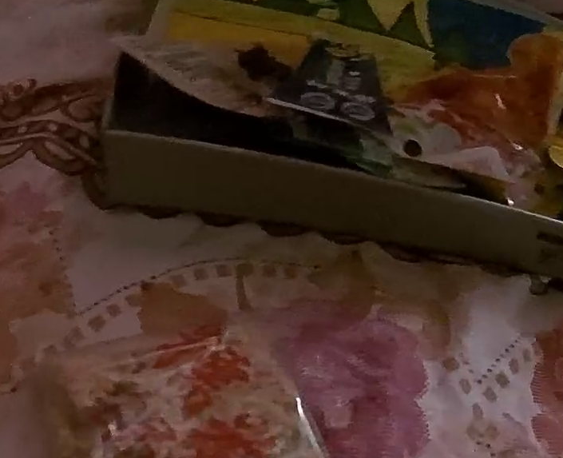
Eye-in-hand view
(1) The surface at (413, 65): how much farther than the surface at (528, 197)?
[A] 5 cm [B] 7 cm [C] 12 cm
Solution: [C]
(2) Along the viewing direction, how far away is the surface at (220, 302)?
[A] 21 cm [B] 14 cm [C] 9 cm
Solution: [A]
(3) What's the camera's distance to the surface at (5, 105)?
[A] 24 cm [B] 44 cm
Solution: [A]
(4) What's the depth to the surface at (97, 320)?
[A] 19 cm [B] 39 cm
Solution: [A]
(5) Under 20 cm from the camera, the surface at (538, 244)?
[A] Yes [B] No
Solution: [B]
